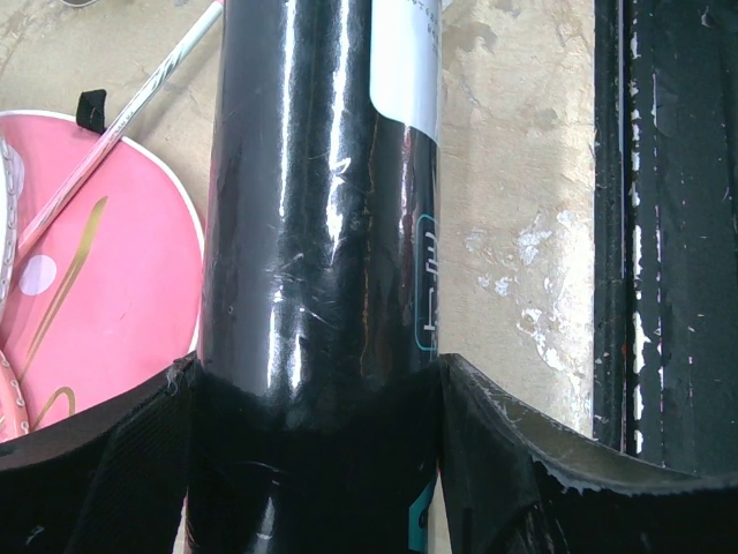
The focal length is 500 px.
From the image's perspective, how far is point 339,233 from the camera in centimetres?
10.8

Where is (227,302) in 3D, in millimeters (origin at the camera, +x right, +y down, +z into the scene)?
(-32, 6, 111)

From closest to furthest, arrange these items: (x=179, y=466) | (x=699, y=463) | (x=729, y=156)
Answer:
(x=179, y=466)
(x=699, y=463)
(x=729, y=156)

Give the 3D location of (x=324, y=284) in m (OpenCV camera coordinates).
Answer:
(-0.010, 0.002, 0.106)

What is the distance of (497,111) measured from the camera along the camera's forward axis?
10.06 inches

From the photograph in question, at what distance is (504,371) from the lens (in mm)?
209

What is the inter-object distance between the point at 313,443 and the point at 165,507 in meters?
0.04

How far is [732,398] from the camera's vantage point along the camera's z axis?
0.19 metres

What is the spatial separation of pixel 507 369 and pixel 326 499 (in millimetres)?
126

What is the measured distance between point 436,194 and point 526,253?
11.3 centimetres

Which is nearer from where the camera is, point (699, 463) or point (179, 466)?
point (179, 466)

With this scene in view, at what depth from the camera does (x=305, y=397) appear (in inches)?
4.06

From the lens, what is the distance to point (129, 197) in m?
0.24

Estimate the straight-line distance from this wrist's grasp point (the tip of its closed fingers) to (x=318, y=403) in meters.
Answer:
0.04

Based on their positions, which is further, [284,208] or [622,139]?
[622,139]

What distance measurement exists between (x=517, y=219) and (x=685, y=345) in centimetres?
8.6

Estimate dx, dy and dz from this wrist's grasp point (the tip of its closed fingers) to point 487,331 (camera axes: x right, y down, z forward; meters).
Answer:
(0.062, -0.003, 0.068)

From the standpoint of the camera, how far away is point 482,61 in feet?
0.88

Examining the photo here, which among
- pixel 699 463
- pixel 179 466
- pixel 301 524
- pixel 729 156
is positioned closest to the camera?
pixel 301 524

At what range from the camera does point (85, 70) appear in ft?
0.98

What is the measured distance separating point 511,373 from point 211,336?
0.14 m

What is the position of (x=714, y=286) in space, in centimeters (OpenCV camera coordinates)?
(14.3, 0.4, 20.8)

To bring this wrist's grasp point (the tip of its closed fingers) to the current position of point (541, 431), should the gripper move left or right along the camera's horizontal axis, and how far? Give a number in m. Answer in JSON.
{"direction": "right", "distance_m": 0.044}

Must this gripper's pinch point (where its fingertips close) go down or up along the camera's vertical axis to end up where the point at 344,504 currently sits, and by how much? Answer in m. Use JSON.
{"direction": "down", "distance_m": 0.021}

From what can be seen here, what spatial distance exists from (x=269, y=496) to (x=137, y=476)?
1.05 inches

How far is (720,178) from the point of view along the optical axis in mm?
224

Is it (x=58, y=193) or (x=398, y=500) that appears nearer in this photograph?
(x=398, y=500)
